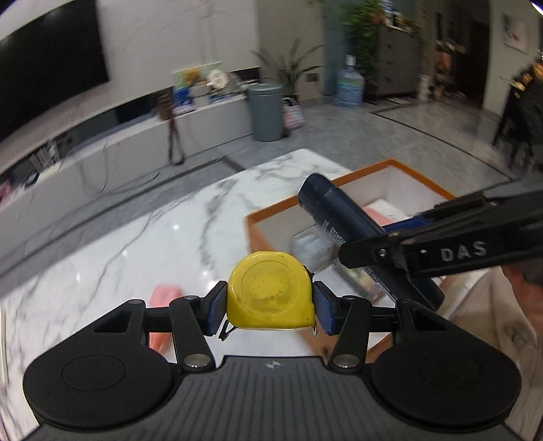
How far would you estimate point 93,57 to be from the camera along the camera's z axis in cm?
101.7

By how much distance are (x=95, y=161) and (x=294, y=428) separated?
172.3 centimetres

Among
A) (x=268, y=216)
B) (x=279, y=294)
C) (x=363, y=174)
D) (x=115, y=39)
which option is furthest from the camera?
(x=115, y=39)

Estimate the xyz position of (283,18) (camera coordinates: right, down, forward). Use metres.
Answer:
(0.093, -1.817, 1.655)

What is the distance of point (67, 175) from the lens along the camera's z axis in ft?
3.880

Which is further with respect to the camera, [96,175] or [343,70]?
[343,70]

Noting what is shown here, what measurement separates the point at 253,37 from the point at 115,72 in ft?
3.641

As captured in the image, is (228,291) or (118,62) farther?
(118,62)

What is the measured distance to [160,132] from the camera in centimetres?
146.2

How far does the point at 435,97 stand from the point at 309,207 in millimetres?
4267

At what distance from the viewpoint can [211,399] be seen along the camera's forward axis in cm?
4.7

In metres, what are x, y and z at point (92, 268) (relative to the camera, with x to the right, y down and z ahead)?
(-0.365, 0.085, 0.414)

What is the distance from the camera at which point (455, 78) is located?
3275 mm

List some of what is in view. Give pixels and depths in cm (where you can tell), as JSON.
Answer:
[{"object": "bottle", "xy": [343, 214], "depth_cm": 16.6}, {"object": "orange-rimmed box", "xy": [390, 165], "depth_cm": 41.9}, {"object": "clear pack", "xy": [314, 246]}, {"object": "yellow tape measure", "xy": [270, 290], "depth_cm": 13.0}, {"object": "grey bin", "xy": [266, 112], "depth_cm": 162.9}, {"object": "marble table", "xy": [143, 237], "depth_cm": 47.3}]

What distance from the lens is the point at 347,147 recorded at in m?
1.623

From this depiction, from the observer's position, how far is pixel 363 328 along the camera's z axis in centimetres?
7.6

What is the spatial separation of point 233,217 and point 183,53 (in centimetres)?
164.4

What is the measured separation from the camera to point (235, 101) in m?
1.661
